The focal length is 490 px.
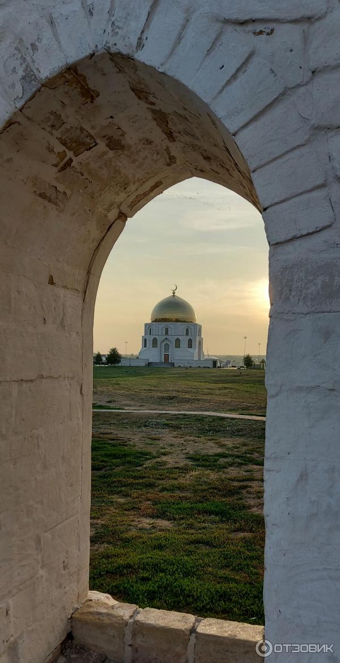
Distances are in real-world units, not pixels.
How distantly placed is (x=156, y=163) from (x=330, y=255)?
1.62m

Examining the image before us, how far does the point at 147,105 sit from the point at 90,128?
314 millimetres

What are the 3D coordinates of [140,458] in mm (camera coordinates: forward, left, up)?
(9148, 545, -2371)

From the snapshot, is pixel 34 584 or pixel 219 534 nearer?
pixel 34 584

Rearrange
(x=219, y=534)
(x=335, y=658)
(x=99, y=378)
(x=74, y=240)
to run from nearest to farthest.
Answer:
1. (x=335, y=658)
2. (x=74, y=240)
3. (x=219, y=534)
4. (x=99, y=378)

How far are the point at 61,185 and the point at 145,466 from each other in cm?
673

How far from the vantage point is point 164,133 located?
2.52 metres

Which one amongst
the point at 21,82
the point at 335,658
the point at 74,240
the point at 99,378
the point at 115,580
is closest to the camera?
the point at 335,658

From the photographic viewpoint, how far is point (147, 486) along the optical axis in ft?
24.4

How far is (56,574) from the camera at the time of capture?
2910 mm

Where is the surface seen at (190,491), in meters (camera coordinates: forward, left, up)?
(7.14, -0.29, -2.33)

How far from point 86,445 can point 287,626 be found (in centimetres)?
200

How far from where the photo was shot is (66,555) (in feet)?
9.93

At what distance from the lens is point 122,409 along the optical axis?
15227 mm

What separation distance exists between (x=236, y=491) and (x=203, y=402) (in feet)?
33.2

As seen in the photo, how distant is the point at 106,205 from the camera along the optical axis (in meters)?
3.01

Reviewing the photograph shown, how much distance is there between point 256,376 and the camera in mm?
25984

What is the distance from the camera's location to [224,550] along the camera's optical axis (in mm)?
4914

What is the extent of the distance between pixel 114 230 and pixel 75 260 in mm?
370

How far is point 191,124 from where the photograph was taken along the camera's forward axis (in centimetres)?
222

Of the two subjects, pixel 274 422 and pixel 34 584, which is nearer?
pixel 274 422

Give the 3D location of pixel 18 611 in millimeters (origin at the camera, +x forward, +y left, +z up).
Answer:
(2564, 794, -1466)

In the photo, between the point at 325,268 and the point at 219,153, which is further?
the point at 219,153
